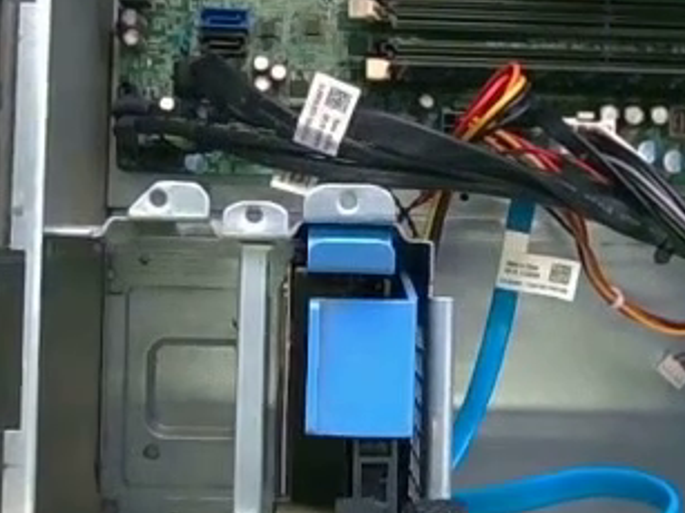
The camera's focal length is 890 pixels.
the point at <130, 311> distance from viewpoint (centimeters) = 32
deeper of the point at <108, 293> and the disk at <362, 369> = point at <108, 293>
extra camera distance the point at <663, 427> compared to the point at <382, 311> (centimeters) = 16
closer to camera (the point at <152, 400> vs the point at <206, 65>) = point at <206, 65>
the point at <590, 451> depth value (centimeters) = 33
